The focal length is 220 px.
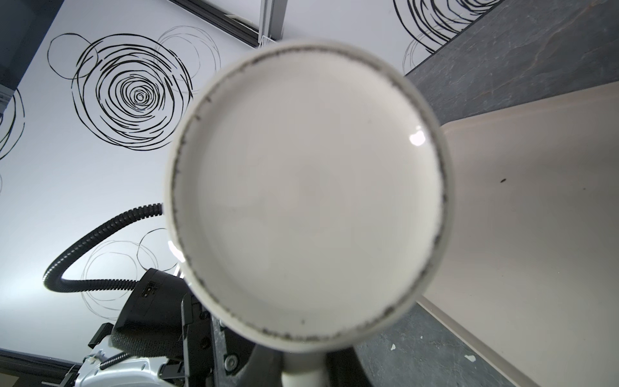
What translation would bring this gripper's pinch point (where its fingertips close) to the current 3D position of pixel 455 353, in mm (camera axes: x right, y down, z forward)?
(179, 124, 156)

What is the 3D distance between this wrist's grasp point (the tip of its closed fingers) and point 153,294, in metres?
0.165

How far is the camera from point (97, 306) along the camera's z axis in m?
0.604

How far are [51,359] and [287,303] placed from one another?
3.058 ft

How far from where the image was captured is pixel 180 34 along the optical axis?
672 mm

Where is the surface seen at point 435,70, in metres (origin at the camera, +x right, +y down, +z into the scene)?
(0.297, -0.256, 0.482)

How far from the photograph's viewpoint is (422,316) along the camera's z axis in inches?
11.92

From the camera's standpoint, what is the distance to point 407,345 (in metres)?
0.308

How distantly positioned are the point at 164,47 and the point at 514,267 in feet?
3.017

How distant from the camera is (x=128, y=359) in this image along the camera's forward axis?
0.271 m

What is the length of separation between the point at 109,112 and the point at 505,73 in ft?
2.987

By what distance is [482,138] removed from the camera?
0.309 metres

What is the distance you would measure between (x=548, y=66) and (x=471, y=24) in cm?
25.9

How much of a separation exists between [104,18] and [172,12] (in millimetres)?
182

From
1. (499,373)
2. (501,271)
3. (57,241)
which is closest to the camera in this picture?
(499,373)

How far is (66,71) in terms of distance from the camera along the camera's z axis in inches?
23.65

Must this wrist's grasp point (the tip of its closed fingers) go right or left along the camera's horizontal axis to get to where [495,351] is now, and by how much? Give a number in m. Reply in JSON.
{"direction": "right", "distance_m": 0.195}

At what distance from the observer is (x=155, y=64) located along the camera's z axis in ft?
2.145

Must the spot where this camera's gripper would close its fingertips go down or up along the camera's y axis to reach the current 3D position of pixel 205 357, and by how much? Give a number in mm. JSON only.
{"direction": "down", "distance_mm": 53}

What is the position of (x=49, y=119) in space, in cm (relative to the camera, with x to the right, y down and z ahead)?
(-69.1, -18.9, 58.9)

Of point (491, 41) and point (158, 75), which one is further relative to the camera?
point (158, 75)

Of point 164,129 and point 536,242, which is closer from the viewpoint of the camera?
point 536,242

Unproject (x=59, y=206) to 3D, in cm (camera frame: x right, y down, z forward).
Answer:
(-66.4, 3.6, 58.8)

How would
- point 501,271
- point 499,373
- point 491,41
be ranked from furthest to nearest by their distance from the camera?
point 491,41 > point 501,271 > point 499,373

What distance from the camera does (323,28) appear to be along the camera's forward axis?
2.063 ft

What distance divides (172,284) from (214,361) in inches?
3.66

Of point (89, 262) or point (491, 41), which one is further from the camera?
point (89, 262)
